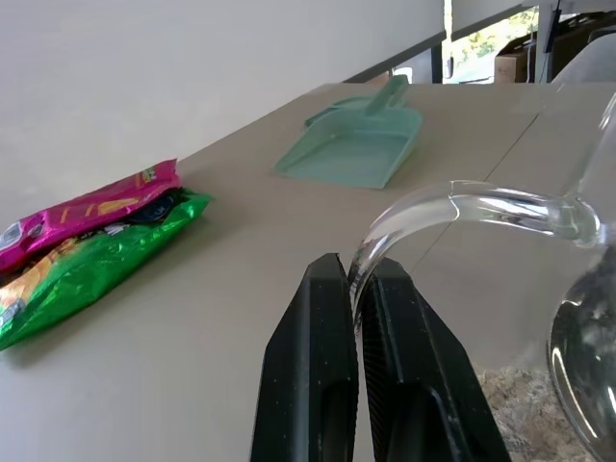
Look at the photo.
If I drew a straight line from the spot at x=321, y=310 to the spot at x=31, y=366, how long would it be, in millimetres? 289
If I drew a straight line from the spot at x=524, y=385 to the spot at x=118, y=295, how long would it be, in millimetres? 292
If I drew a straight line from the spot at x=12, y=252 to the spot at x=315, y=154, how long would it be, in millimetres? 318
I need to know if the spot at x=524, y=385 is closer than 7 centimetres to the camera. No.
